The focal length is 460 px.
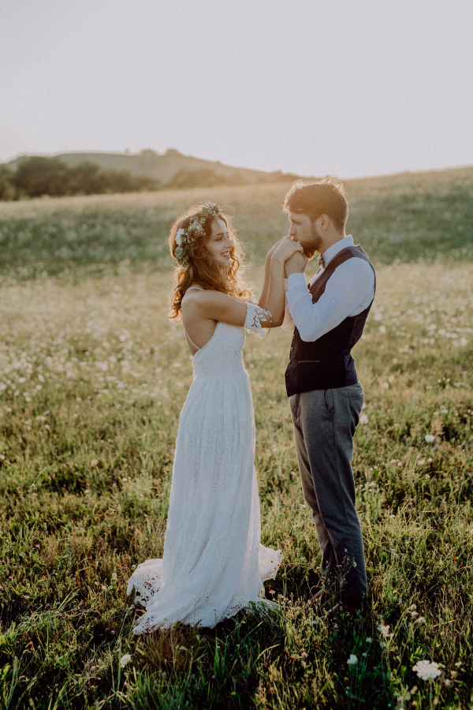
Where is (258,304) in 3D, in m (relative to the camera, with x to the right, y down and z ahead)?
(0.16, -0.37, 3.43)

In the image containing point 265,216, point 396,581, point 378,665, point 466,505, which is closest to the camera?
point 378,665

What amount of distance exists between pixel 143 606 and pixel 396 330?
22.8 feet

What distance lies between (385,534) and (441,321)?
252 inches

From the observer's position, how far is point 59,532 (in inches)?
159

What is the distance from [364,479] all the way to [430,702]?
7.59ft

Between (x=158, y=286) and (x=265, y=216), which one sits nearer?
(x=158, y=286)

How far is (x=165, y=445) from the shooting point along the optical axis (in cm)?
521

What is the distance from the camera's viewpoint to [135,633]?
305cm

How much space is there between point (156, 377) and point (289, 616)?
4722mm

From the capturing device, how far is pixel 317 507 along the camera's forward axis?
11.3ft

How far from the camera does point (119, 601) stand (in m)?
3.33

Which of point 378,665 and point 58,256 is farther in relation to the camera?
point 58,256

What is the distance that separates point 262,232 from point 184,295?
2196cm

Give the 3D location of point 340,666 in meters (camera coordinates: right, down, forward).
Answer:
(0.60, 1.79, 2.67)

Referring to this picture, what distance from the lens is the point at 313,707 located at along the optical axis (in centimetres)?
247

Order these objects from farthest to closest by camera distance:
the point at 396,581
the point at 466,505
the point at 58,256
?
1. the point at 58,256
2. the point at 466,505
3. the point at 396,581

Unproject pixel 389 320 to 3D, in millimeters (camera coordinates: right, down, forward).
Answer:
(3114, -696, 9422)

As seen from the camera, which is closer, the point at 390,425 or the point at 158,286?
the point at 390,425

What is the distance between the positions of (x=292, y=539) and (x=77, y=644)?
1.72 m

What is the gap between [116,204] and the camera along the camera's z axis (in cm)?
3269

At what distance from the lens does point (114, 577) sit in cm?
349

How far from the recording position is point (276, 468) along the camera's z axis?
4840 millimetres
